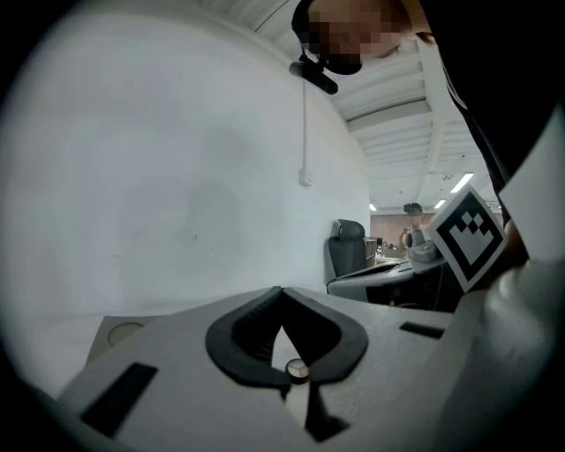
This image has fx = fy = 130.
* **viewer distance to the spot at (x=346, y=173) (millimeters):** 1342
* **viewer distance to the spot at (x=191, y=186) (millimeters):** 370
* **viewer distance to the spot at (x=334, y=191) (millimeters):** 1076
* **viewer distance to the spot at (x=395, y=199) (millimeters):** 4205
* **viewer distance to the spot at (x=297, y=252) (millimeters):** 715
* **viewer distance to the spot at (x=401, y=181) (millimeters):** 2920
